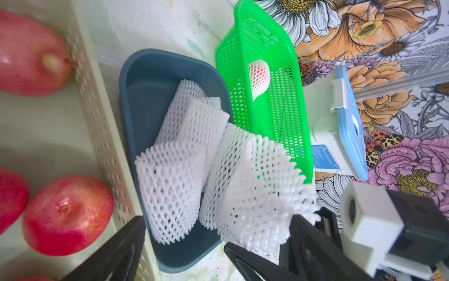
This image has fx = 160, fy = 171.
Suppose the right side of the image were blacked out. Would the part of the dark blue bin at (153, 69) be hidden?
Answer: No.
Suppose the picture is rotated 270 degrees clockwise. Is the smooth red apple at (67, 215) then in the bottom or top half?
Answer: Bottom.
